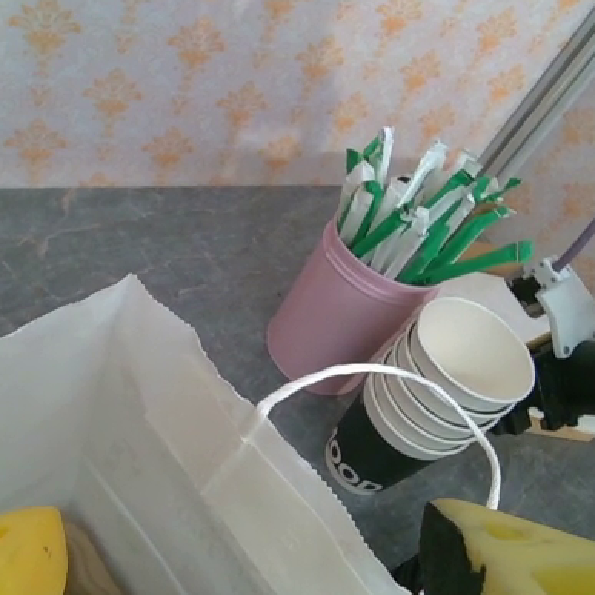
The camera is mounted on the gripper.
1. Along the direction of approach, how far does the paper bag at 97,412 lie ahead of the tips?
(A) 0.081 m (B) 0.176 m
B
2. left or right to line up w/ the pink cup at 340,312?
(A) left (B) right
B
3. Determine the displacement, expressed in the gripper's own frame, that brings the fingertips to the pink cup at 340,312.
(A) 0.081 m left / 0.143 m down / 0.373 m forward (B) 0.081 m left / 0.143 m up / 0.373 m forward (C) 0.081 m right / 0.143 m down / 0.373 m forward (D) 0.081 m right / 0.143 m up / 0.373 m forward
C
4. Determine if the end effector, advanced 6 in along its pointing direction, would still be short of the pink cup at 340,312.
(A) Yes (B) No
A
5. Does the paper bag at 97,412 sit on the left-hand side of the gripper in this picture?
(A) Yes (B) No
A
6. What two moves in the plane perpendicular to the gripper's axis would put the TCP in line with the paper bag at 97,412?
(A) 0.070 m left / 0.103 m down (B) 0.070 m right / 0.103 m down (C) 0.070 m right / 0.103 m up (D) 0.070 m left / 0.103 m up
A
